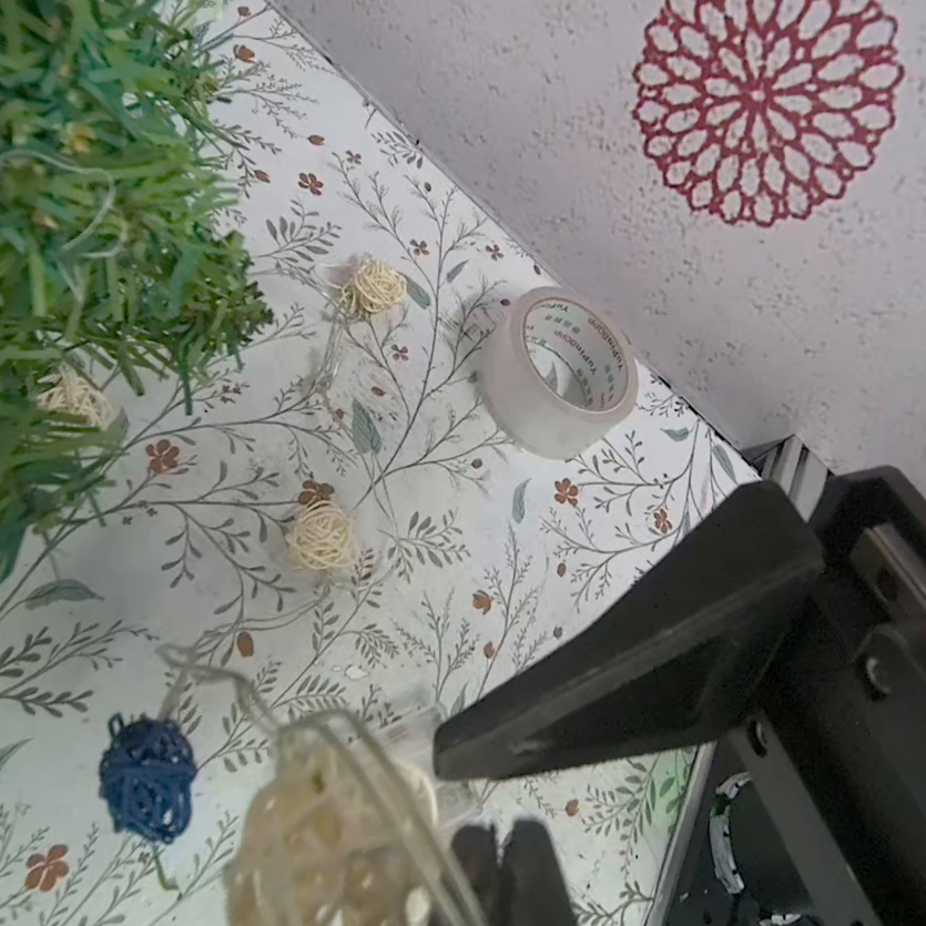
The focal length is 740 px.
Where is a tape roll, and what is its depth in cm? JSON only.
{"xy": [558, 415], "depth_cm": 44.9}
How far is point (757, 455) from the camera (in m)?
0.646
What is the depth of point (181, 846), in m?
0.292
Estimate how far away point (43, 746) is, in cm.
28.5
